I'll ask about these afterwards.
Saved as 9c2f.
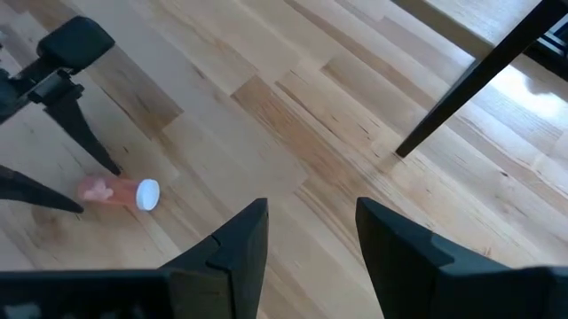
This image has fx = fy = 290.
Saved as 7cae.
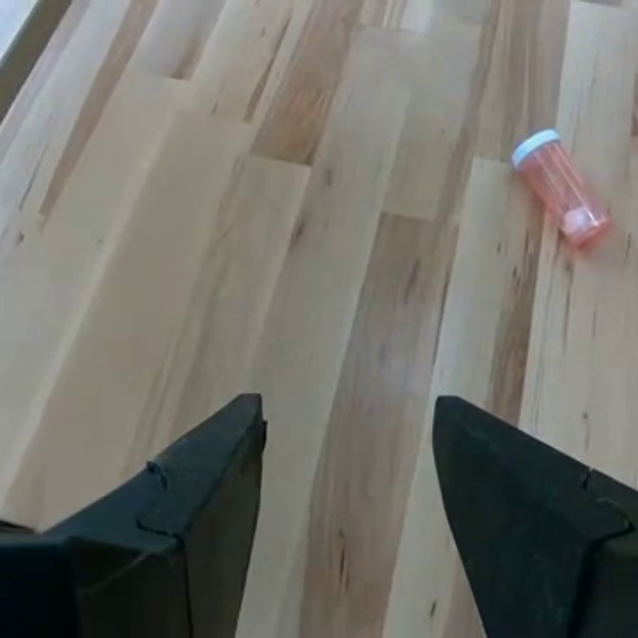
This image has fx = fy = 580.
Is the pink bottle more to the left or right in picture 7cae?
right
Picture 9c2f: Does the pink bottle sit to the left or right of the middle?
left
